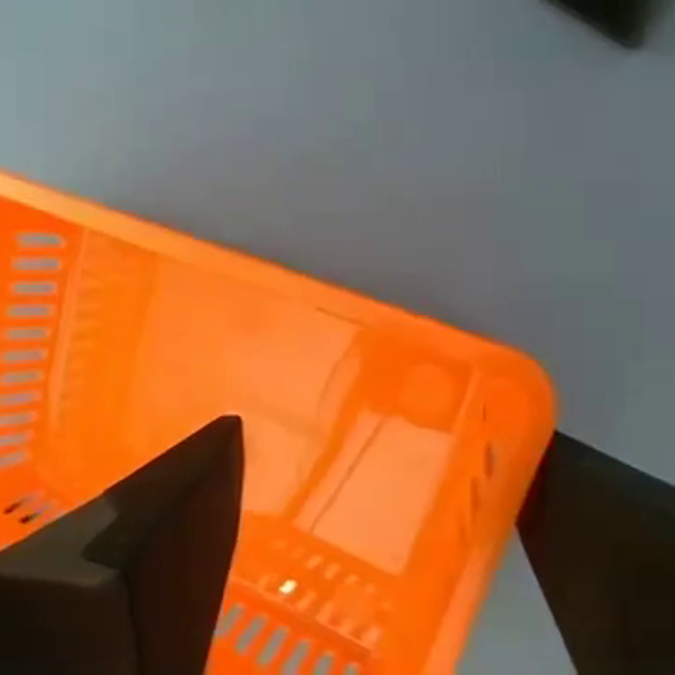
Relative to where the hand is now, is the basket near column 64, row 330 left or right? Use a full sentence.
With the gripper as reference, the basket near column 64, row 330 sits to the left.

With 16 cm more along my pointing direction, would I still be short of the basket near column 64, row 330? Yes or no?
No.

